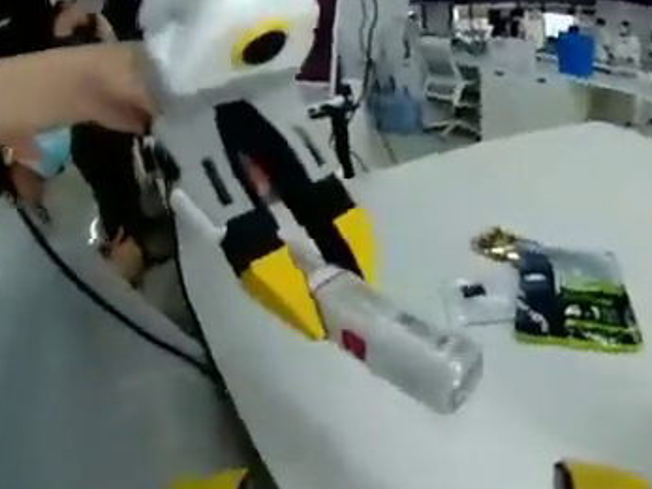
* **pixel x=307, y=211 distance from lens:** 21.2 centimeters
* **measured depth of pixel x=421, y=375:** 14.7 centimeters
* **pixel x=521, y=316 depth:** 30.1 centimeters
